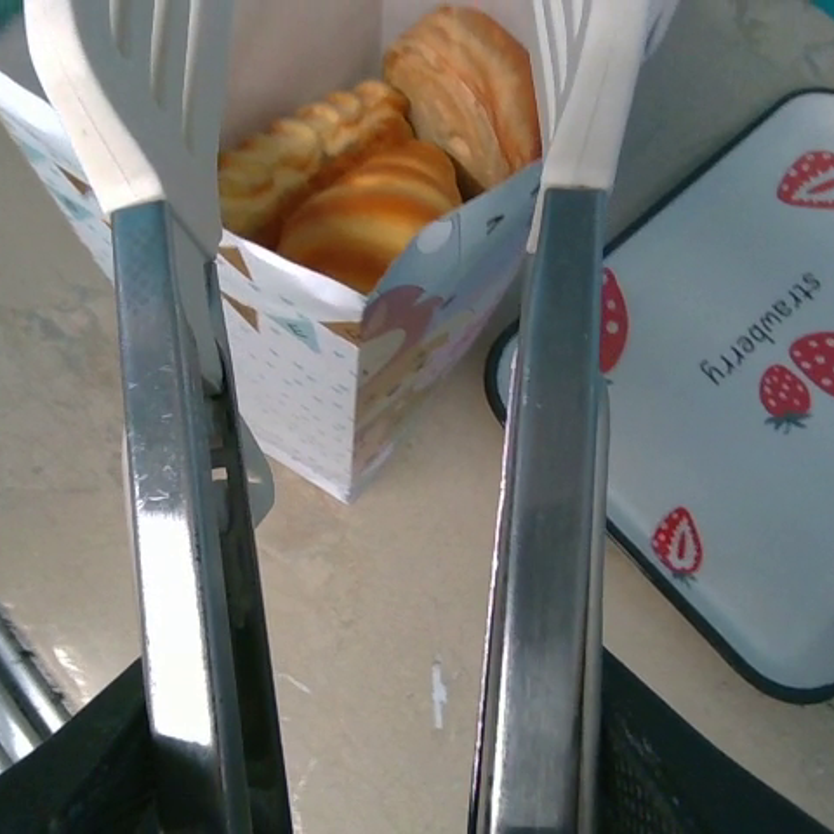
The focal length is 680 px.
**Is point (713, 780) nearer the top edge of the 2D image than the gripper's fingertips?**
nope

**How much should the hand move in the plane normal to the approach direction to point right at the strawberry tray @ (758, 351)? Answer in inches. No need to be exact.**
right: 10 in, then down: 4 in

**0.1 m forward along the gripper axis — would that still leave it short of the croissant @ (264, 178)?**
yep

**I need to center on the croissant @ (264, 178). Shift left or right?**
left

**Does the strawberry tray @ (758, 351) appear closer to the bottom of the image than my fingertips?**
nope

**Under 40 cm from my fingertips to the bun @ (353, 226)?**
yep

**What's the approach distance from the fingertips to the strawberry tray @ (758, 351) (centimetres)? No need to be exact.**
around 33 cm

